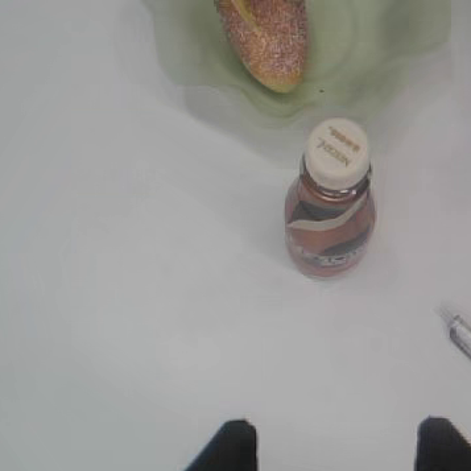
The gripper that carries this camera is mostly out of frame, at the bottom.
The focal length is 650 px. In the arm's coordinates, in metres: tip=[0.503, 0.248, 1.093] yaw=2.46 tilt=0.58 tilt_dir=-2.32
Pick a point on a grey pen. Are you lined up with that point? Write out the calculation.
Grey pen: at (463, 337)
Where the gripper would land: (308, 441)
Error right in the image ~ 0.107 m
Error up in the image ~ 0.073 m
Image right, in the arm's axes = (cos(yaw), sin(yaw)) = (cos(2.46), sin(2.46)) = (-0.777, 0.630)
Image up, in the arm's axes = (-sin(yaw), cos(yaw)) = (-0.630, -0.777)
Move = error right * image right + error up * image up = 0.107 * (-0.777, 0.630) + 0.073 * (-0.630, -0.777) = (-0.129, 0.011) m
Target = tip + move = (0.503, 0.248) + (-0.129, 0.011) = (0.374, 0.259) m
Length of the move = sqrt((-0.129)**2 + 0.011**2) = 0.129 m
Lined up (within 0.02 m)? 0.129 >= 0.02, so no
